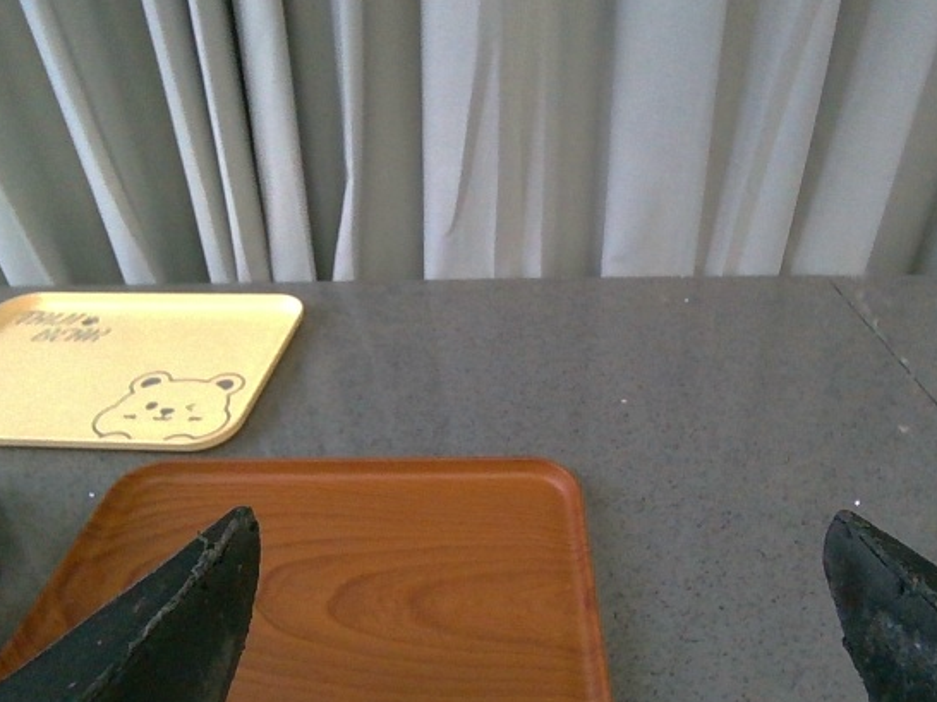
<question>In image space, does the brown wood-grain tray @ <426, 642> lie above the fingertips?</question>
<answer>No.</answer>
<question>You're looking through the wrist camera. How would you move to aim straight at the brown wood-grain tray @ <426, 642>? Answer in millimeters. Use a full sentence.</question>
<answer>The alignment correction needed for the brown wood-grain tray @ <426, 642> in the end effector's frame is 40 millimeters left and 227 millimeters down.</answer>
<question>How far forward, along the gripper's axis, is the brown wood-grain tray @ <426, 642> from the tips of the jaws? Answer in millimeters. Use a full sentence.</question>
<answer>The approach-axis offset between the TCP and the brown wood-grain tray @ <426, 642> is 160 millimeters.</answer>
